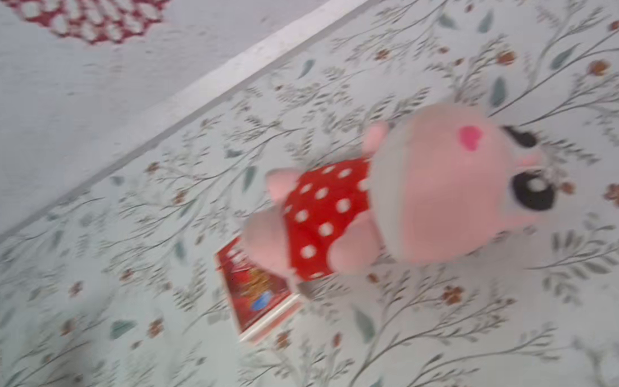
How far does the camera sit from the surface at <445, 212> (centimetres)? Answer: 20.1 cm.
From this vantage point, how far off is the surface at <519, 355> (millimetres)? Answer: 203 mm.
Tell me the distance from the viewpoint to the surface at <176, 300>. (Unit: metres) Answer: 0.384 m.
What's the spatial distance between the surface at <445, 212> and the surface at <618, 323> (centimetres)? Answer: 12.1 cm.
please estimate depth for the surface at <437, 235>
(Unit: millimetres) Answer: 206 mm.
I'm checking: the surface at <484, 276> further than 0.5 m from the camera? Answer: No.
